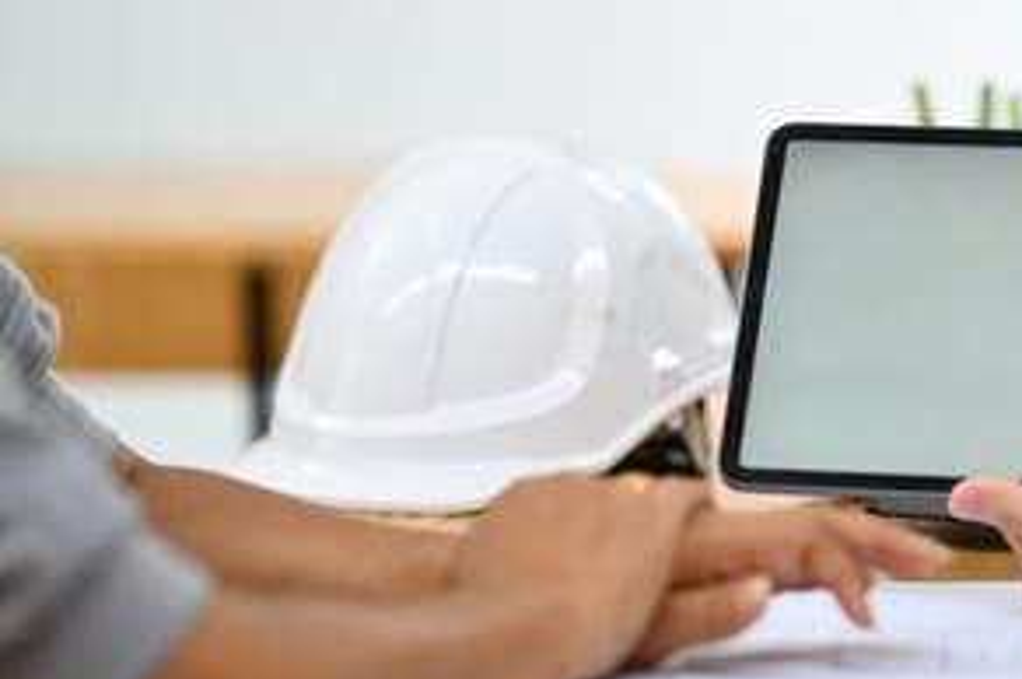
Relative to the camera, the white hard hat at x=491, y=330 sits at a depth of 74.6 inches.
